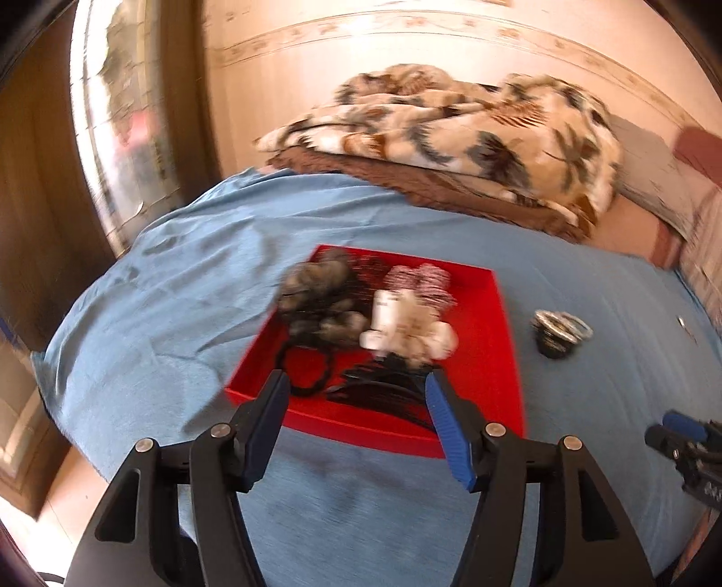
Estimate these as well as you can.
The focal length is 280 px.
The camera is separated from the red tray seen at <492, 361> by 0.257 meters.
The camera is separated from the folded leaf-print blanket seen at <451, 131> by 0.481 meters.
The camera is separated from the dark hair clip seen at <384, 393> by 0.202 meters.
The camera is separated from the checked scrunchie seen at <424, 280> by 0.314 meters.
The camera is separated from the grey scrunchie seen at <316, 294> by 0.260 meters.
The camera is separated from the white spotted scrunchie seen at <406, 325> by 0.236 meters.
